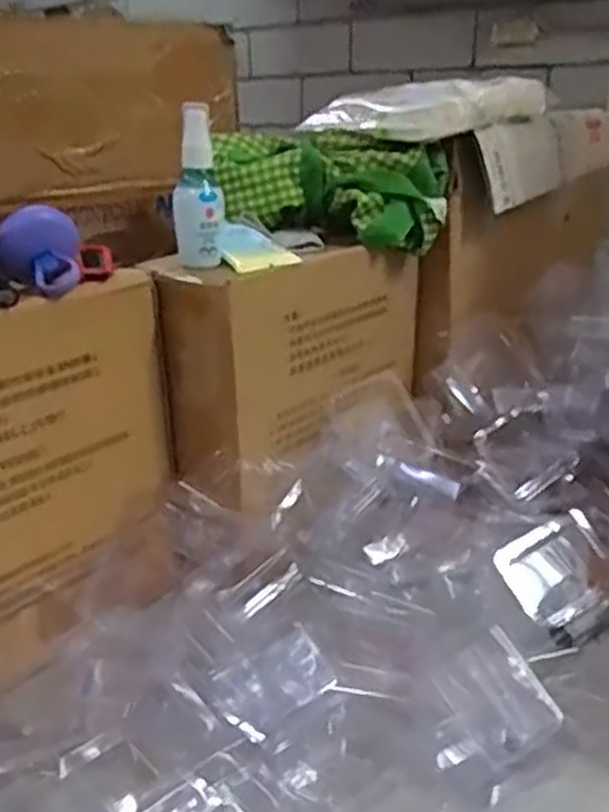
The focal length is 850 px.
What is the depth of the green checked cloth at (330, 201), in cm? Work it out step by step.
Edges: (214, 171), (446, 201)
Real span ≈ 21.1 cm
Span in the image = √((446 - 214)² + (201 - 171)²) = 234 px
Distance = focal length · real span / span in the image = 850 · 21.1 / 234 = 76.6 cm
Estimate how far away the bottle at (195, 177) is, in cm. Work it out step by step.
Edges: (199, 101), (198, 269)
Real span ≈ 12.9 cm
Span in the image = √((199 - 198)² + (269 - 101)²) = 168 px
Distance = focal length · real span / span in the image = 850 · 12.9 / 168 = 65.3 cm
